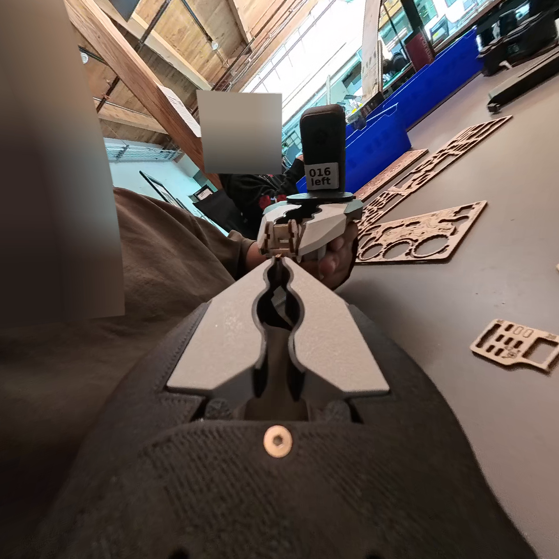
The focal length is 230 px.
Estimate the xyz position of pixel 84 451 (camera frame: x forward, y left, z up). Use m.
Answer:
(0.052, 0.043, -0.038)

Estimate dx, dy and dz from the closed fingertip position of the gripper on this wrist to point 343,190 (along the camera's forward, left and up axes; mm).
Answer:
(127, -76, 91)

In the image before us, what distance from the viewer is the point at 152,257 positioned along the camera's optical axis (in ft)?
0.84

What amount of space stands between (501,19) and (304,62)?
5.99 m

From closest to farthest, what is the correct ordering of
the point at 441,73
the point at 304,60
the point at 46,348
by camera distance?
the point at 46,348
the point at 441,73
the point at 304,60

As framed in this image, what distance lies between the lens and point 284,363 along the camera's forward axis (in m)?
0.27

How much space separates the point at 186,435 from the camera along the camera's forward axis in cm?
5.1

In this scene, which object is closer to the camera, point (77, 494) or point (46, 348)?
point (77, 494)

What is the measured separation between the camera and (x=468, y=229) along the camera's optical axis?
23.4cm

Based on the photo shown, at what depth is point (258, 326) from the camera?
0.09 meters

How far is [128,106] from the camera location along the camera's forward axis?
3731 millimetres

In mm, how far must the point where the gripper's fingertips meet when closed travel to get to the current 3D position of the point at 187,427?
113

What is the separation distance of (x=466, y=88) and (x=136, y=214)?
0.86m

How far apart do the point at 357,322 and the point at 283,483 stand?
0.06 meters

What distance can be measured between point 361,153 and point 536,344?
0.56 m

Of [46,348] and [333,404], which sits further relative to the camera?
[46,348]

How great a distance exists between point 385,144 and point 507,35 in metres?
0.32

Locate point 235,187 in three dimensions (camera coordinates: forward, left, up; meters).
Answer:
(1.223, 0.230, 0.482)

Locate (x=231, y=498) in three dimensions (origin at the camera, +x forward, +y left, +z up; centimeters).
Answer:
(4.2, 0.9, -3.9)

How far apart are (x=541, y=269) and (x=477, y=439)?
126 mm

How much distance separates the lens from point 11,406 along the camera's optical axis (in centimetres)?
11.9

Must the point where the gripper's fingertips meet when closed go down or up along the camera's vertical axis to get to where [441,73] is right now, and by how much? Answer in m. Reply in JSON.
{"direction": "up", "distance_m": 0.587}

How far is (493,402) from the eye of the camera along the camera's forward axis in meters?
0.13

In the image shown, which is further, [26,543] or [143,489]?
[26,543]

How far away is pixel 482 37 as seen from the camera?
1.89 metres

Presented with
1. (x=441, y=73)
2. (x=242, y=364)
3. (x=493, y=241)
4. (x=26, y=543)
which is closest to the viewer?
(x=242, y=364)

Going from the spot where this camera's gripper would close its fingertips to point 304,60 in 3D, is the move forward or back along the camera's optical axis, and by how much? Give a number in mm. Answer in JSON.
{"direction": "forward", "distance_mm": 4821}
